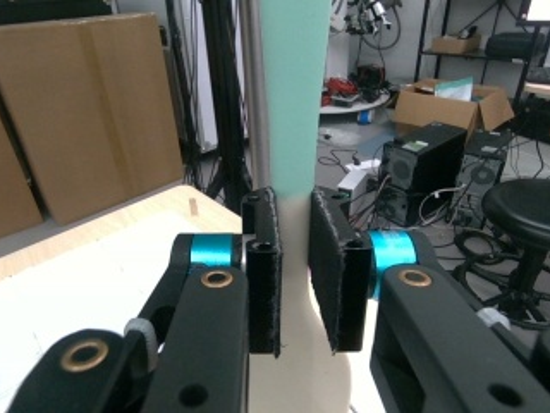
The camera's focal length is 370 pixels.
pixel (370, 388) depth (from camera): 0.36 meters
pixel (86, 264) camera distance: 0.53 meters
camera-to-pixel (184, 52) distance: 1.71 meters
camera-to-pixel (439, 24) distance: 2.78 meters
pixel (24, 155) depth estimate: 1.70 meters
